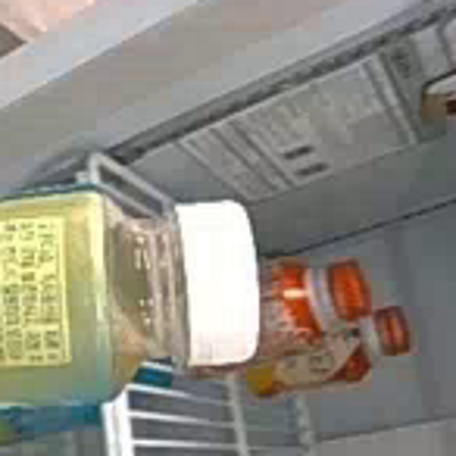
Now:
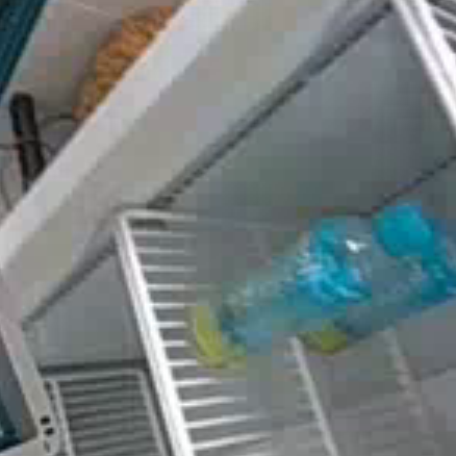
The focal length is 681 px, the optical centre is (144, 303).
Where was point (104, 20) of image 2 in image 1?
out of view
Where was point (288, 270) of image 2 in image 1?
out of view
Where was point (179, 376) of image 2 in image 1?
out of view
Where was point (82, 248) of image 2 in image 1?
out of view
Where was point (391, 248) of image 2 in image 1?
hidden
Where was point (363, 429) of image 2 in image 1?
out of view
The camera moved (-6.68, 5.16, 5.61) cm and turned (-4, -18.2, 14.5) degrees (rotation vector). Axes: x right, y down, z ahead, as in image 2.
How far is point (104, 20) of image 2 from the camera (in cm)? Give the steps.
In image 1: out of view, so can't triangulate
Estimated depth ~ 140.7 cm
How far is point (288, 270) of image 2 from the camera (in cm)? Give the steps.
In image 1: out of view, so can't triangulate
Estimated depth ~ 47.6 cm
